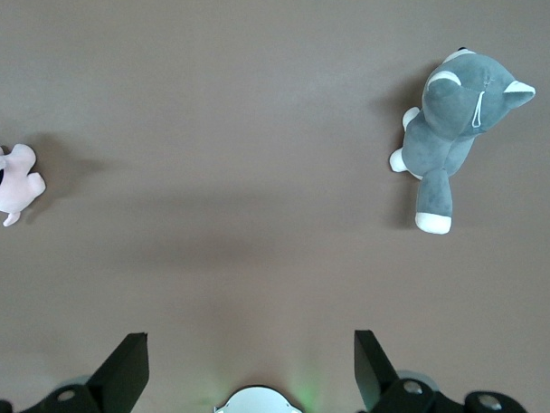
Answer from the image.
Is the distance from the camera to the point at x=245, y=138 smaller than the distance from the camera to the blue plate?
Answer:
blue plate not found
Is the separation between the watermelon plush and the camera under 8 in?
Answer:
not in view
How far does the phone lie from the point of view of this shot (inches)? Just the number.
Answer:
no phone in view
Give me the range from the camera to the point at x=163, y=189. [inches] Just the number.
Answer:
25.3
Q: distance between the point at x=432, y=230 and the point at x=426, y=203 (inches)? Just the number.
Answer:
1.7
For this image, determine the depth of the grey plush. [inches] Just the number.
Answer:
19.7
